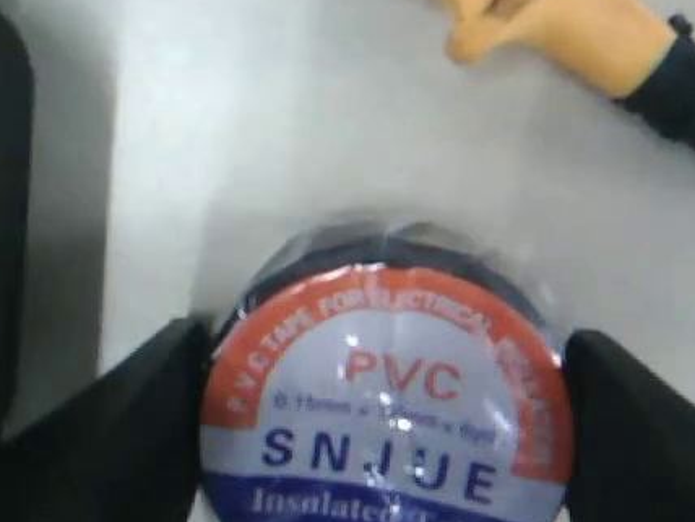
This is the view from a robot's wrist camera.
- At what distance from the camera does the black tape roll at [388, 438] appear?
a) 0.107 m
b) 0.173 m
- a
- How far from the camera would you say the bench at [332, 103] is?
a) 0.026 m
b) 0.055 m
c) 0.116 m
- c
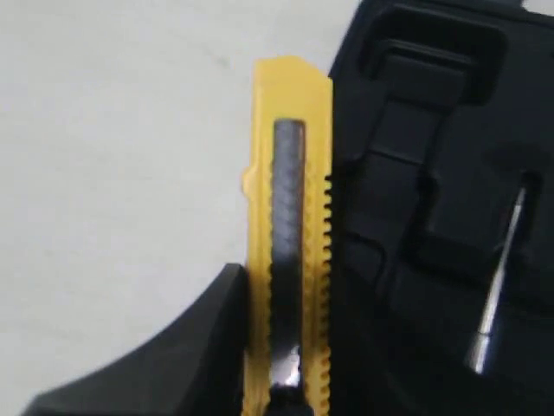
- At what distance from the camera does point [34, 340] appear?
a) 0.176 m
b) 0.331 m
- a
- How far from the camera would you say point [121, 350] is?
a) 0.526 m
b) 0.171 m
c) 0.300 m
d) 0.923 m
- b
